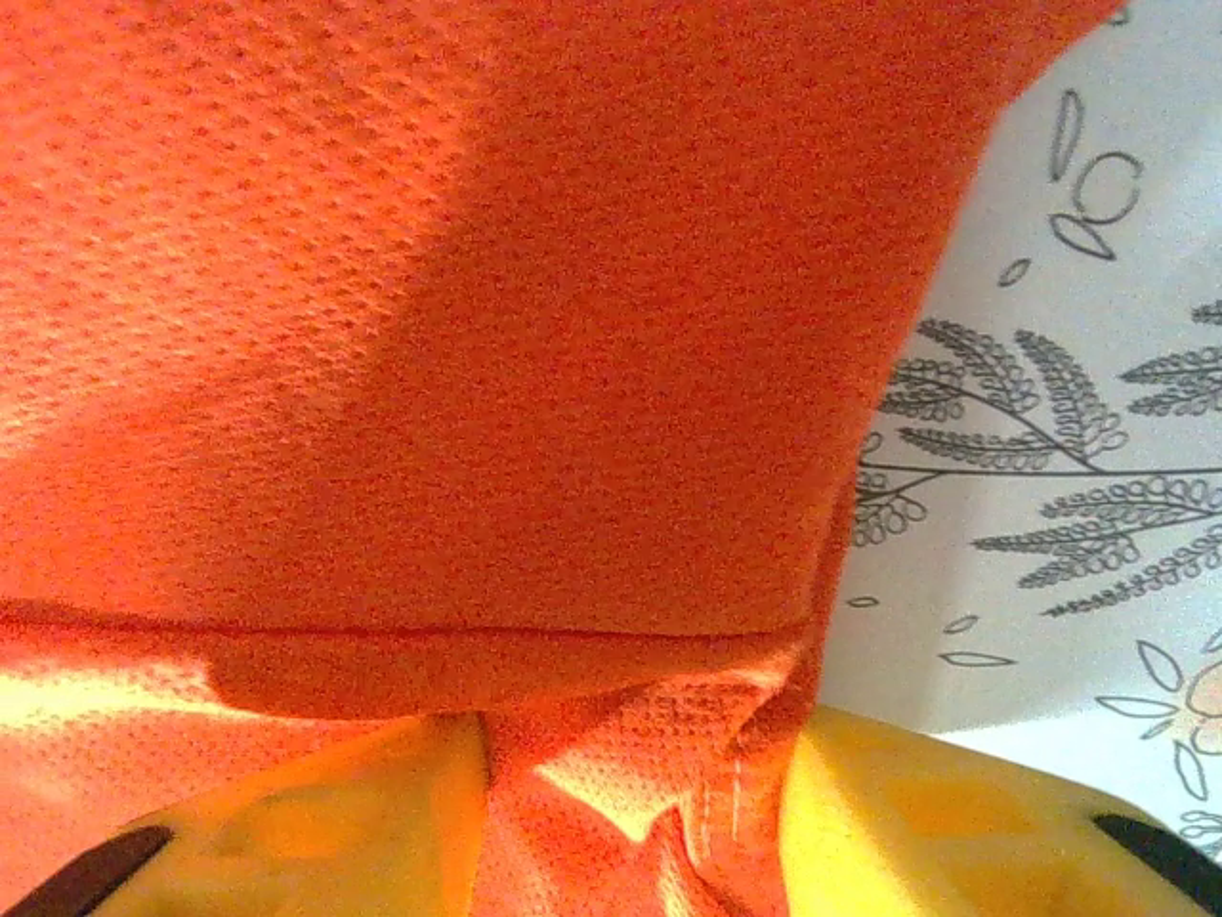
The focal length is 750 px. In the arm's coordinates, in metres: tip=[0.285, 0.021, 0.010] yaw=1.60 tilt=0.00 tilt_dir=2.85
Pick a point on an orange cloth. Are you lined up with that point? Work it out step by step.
Orange cloth: at (451, 339)
Where the gripper would land: (626, 742)
Error right in the image ~ -0.015 m
Error up in the image ~ 0.053 m
Image right, in the arm's axes = (cos(yaw), sin(yaw)) = (cos(1.60), sin(1.60)) = (-0.029, 1.000)
Image up, in the arm's axes = (-sin(yaw), cos(yaw)) = (-1.000, -0.029)
Move = error right * image right + error up * image up = -0.015 * (-0.029, 1.000) + 0.053 * (-1.000, -0.029) = (-0.053, -0.017) m
Goal = tip + move = (0.285, 0.021) + (-0.053, -0.017) = (0.232, 0.004) m
Distance to move = sqrt((-0.053)**2 + (-0.017)**2) = 0.056 m
Lined up (within 0.02 m)? 0.056 >= 0.02, so no
